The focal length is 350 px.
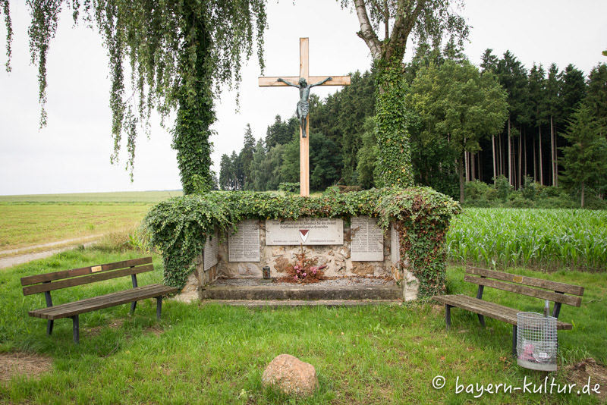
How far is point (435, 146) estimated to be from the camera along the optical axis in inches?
1217

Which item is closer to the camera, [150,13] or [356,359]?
[356,359]

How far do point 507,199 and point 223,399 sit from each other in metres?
31.5

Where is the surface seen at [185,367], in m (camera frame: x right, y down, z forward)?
(-1.24, 1.74, 3.65)

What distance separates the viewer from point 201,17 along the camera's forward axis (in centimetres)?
729

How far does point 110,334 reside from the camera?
4.48 metres

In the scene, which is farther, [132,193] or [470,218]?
[132,193]

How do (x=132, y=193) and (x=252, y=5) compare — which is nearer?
(x=252, y=5)

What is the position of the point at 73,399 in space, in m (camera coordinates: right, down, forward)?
(-2.03, 1.74, 3.06)

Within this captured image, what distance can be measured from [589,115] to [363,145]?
18897 millimetres

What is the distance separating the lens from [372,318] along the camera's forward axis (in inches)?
203

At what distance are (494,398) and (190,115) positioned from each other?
701 cm

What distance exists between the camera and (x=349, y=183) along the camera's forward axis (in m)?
37.0

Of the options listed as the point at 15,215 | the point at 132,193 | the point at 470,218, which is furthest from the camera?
the point at 132,193

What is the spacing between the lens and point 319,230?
22.4 ft

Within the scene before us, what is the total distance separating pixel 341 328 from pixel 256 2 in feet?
24.2

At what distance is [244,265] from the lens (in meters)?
7.04

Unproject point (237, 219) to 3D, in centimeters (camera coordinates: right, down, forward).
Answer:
(-131, 34, 684)

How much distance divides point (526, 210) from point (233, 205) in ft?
63.0

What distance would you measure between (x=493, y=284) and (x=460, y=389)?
6.04 ft

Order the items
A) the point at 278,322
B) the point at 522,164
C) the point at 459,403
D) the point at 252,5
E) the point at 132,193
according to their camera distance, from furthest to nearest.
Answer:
the point at 132,193 → the point at 522,164 → the point at 252,5 → the point at 278,322 → the point at 459,403

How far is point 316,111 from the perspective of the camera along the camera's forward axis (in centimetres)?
4459

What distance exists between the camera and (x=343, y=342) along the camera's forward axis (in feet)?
13.9
